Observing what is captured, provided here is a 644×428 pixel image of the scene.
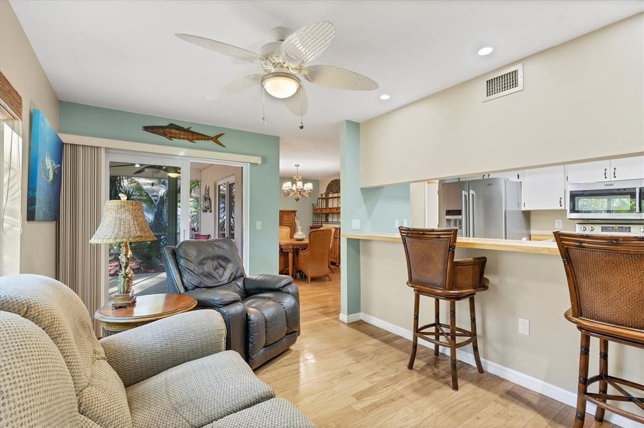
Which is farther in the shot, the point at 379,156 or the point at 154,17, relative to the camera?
the point at 379,156

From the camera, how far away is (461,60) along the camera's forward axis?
2.28 meters

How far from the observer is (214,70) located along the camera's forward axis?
2453mm

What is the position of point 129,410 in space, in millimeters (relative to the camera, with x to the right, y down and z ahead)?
(-675, 687, 1082)

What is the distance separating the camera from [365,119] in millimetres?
3656

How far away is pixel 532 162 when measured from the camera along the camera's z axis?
2236mm

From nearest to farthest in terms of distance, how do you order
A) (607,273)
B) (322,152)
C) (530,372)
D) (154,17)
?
(607,273), (154,17), (530,372), (322,152)

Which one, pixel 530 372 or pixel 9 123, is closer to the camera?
pixel 9 123

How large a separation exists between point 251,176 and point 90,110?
1848mm

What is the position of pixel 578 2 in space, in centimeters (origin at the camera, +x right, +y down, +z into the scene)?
(138, -114, 167)

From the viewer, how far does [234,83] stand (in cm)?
209

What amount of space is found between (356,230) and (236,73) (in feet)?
7.04

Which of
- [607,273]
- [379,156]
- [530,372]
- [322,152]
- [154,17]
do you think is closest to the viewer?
[607,273]

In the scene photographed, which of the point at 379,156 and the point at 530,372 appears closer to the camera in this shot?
the point at 530,372

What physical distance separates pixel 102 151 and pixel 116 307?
1977mm

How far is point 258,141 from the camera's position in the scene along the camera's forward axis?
4266 millimetres

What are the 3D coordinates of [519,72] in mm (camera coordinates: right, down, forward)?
(1462, -1046, 2285)

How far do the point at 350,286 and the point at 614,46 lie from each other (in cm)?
298

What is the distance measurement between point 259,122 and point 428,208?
264 cm

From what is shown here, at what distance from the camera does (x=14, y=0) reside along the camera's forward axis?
5.40ft

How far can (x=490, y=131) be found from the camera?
248 cm

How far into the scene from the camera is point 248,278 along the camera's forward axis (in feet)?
10.3

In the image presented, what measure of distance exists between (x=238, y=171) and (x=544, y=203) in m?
3.98
